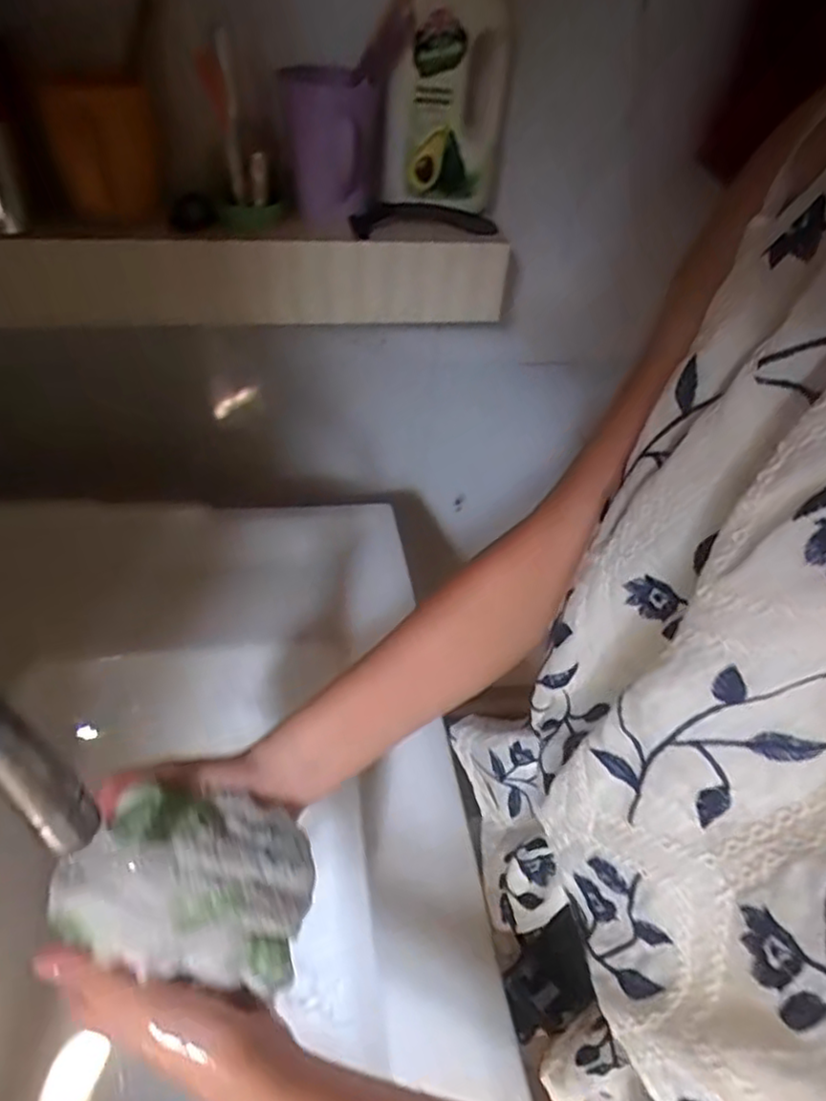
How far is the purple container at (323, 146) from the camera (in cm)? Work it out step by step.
Opposite edges: (320, 65), (340, 223)
Physical size ≈ 14.4 cm
Apparent size = √((340 - 320)² + (223 - 65)²) = 159 px
Focal length ≈ 670 px
Depth = focal length × physical size / apparent size = 670 × 14.4 / 159 = 60.7 cm
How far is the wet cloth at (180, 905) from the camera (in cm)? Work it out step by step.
Opposite edges: (56, 867), (310, 910)
Physical size ≈ 12.4 cm
Apparent size = √((310 - 56)² + (910 - 867)²) = 258 px
Depth = focal length × physical size / apparent size = 670 × 12.4 / 258 = 32.2 cm
